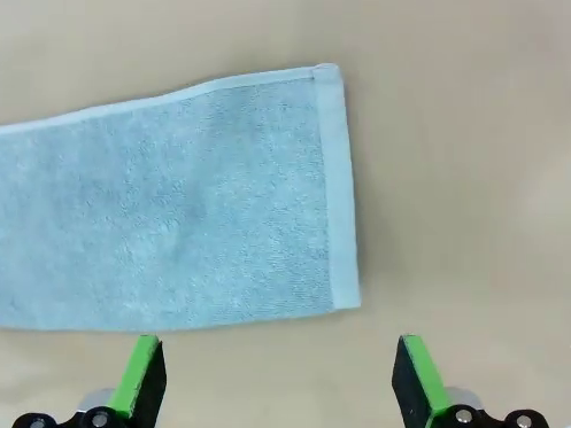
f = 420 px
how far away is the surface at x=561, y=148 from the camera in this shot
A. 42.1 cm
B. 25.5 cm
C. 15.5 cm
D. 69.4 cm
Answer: B
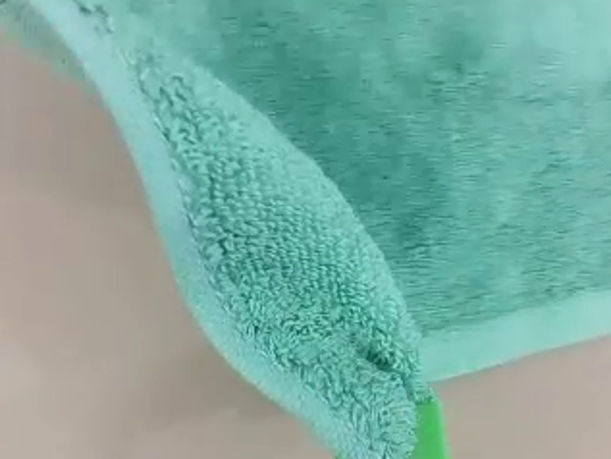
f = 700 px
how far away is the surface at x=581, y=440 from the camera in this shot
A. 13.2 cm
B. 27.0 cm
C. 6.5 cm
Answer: B
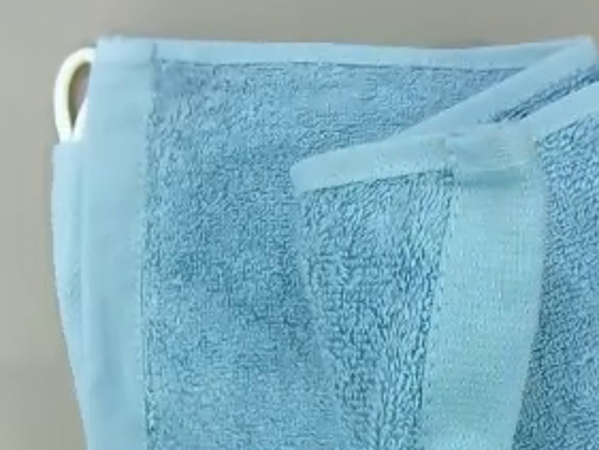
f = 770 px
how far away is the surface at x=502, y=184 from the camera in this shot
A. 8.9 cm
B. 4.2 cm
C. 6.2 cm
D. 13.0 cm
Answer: D
